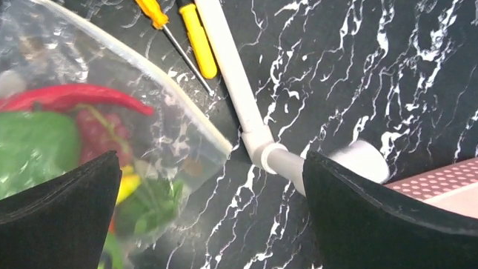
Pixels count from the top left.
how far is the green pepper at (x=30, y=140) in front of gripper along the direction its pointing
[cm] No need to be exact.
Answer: ~5 cm.
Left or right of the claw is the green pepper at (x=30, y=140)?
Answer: Left.
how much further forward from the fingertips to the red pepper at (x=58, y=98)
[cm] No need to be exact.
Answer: ~12 cm.
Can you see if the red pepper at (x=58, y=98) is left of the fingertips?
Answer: Yes.
